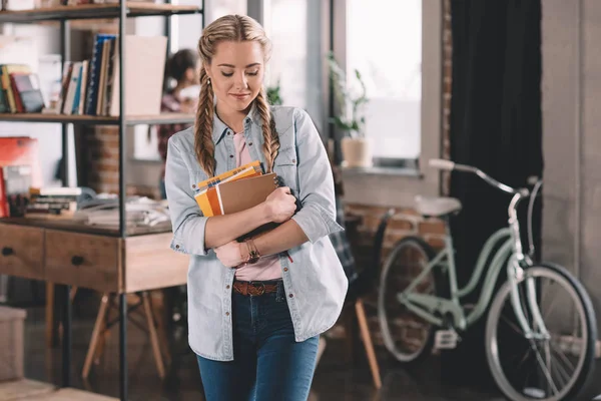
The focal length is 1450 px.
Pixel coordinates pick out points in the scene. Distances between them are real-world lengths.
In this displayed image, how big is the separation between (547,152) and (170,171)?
3385 millimetres

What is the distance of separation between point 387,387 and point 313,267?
3.52 meters

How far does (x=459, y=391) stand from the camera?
21.1 ft

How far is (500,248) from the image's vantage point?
22.0 ft

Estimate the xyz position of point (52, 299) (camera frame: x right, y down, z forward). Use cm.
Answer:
(-133, 53, 776)

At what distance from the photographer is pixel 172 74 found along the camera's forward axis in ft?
24.8

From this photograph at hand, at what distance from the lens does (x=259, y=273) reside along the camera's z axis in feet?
10.2

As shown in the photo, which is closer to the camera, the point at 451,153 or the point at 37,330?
the point at 451,153

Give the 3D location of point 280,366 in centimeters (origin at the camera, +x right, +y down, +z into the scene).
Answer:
(-4, 35, 303)

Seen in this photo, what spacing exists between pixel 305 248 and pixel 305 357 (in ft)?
0.77

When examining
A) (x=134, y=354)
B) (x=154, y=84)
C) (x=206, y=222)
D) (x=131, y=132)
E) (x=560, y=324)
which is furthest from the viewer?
(x=131, y=132)

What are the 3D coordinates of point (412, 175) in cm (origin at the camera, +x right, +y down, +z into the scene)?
(56, -12, 728)

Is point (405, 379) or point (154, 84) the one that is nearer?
point (154, 84)

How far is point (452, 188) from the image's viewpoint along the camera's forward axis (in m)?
6.86

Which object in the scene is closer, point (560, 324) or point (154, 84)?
point (154, 84)

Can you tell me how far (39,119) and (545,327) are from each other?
2377mm

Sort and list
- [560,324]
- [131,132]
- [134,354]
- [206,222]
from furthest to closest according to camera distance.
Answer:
1. [131,132]
2. [134,354]
3. [560,324]
4. [206,222]

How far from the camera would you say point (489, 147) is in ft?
21.5

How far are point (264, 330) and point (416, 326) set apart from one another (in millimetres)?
4465

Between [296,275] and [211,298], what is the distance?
0.64ft

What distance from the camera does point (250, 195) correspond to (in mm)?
3080

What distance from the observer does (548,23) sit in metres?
6.19

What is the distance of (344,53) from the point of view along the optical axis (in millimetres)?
8049
